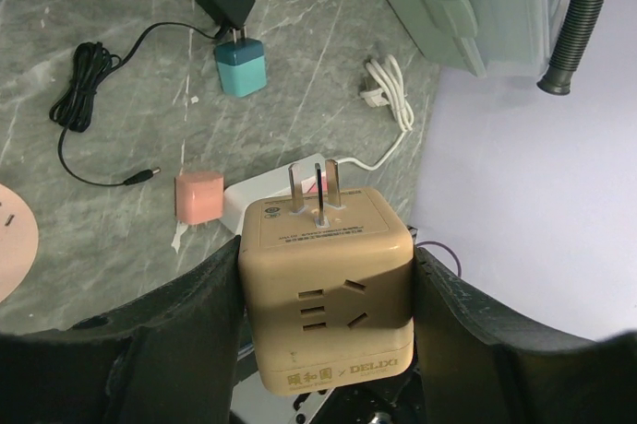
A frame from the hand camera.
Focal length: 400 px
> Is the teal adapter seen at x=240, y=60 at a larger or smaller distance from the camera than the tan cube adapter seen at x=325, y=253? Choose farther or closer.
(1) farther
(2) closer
(1)
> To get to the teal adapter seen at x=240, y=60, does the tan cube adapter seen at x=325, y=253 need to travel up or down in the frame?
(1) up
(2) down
(1)
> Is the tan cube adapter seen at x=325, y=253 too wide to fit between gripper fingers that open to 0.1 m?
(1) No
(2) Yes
(1)
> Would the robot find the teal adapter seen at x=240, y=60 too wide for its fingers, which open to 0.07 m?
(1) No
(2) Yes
(1)
